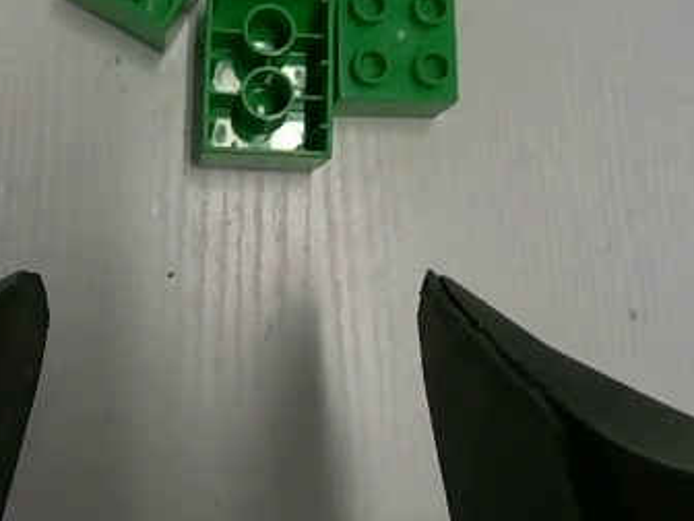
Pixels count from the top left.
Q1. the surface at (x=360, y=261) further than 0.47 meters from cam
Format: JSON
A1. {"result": false}

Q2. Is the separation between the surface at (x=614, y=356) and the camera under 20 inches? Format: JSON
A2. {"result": true}

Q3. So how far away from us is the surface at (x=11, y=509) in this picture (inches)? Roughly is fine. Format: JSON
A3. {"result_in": 8}

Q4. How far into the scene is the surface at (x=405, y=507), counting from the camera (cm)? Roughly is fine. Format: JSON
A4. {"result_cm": 22}

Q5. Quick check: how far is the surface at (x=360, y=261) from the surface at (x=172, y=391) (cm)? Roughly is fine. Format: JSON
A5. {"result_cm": 6}

